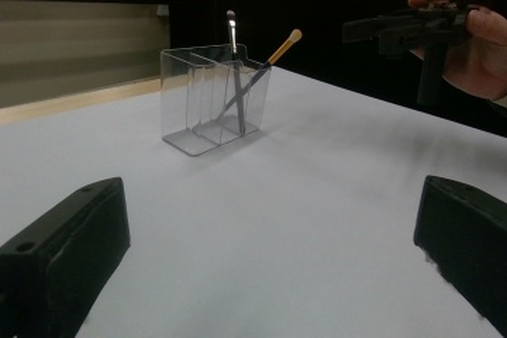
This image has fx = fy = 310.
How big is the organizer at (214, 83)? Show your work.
True size ≈ 12.5 cm
Edge pixels: (215, 45), (215, 147)
Size in pixels = 147 − 45 = 102 px
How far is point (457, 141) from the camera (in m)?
0.484
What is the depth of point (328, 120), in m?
0.484
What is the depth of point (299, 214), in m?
0.280
